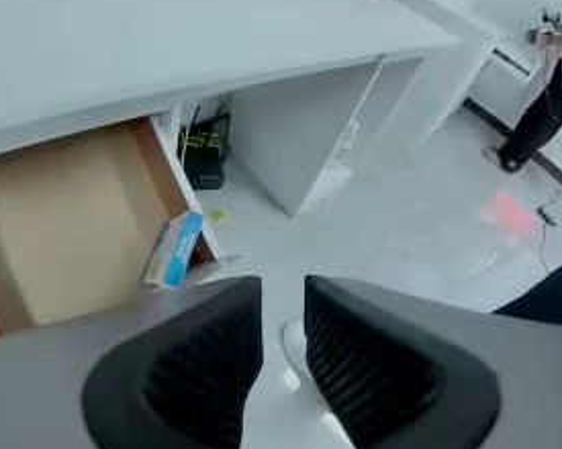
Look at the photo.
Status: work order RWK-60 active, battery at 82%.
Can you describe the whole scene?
A gripper with two black, ridged fingers looks down at a white desk with an open drawer, where a small blue and white box rests at the drawer's edge. Some black equipment sits under the desk on a pale, shiny floor. At the right, part of a person in dark trousers can be seen, along with a pinkish-red patch on the floor.

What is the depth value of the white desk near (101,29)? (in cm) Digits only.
28.6

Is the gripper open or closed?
The gripper is open, with a gap between its two black fingers.

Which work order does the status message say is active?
RWK-60

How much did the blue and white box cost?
The photo can't tell us what the box cost.

